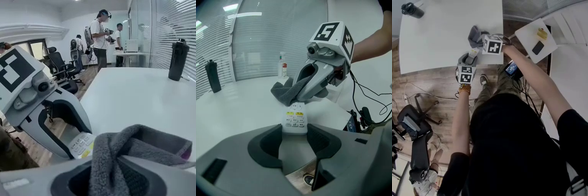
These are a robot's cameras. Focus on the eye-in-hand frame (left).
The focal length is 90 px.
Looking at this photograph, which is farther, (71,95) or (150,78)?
(150,78)

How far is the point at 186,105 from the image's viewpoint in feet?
0.65

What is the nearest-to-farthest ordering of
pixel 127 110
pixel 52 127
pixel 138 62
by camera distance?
pixel 127 110
pixel 52 127
pixel 138 62

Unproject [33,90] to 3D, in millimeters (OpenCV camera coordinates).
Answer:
(-100, -14, 123)

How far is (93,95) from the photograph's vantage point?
1.023 ft

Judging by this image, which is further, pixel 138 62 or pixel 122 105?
pixel 138 62

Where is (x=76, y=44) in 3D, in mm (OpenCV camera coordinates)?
(-902, -2184, 3369)

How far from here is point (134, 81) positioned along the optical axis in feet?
1.23

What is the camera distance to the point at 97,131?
17.7cm

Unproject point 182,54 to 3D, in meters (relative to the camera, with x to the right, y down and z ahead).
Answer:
(0.377, -0.220, 0.287)

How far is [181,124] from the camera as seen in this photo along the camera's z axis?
14.7cm

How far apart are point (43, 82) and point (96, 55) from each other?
2.19 metres

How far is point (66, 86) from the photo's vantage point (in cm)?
120.7

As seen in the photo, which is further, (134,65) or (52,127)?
(134,65)

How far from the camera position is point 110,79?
42.6cm

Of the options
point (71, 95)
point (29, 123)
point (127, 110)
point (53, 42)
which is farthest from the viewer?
point (53, 42)

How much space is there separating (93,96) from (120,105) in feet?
0.34

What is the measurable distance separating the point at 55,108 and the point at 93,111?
3.98 inches

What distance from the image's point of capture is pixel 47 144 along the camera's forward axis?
112 millimetres

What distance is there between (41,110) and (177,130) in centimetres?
27.1

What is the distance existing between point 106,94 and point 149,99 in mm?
144

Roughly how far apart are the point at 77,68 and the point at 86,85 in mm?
543

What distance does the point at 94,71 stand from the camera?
3916 millimetres
